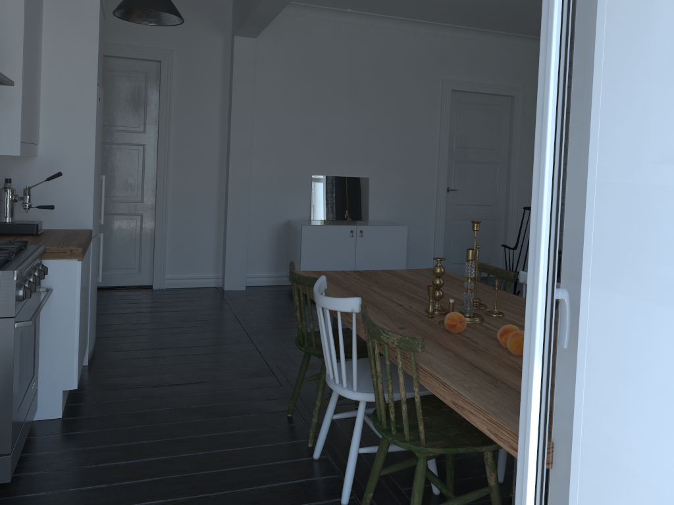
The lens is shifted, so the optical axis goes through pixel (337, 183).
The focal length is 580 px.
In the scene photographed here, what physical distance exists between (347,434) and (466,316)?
0.96 m

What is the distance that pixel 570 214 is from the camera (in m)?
15.0

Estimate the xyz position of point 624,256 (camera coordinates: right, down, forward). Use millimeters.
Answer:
(7330, 1872, 14786)

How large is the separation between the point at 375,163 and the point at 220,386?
3.81m

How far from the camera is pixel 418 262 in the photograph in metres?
7.04

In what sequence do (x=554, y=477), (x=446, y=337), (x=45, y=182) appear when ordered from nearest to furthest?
(x=446, y=337), (x=45, y=182), (x=554, y=477)

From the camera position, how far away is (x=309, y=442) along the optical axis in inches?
109

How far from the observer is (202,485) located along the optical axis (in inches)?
94.7

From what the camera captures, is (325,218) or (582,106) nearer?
(325,218)

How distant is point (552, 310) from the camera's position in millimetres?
14423

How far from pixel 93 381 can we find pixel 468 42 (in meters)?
5.62

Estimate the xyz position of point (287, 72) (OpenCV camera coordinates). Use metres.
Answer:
(-0.54, -1.22, 6.40)

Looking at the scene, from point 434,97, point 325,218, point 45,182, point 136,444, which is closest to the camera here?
point 136,444

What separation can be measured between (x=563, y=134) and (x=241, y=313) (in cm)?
1225

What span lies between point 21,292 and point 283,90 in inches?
173

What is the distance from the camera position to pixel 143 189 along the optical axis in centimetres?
599

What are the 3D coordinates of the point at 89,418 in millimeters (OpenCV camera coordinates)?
(-1272, 1211, 2982)

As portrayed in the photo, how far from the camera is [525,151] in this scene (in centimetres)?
749

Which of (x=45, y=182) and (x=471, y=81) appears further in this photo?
(x=471, y=81)

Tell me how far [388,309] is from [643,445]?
1402 cm

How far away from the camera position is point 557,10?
1152 mm

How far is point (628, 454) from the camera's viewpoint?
13.4 meters
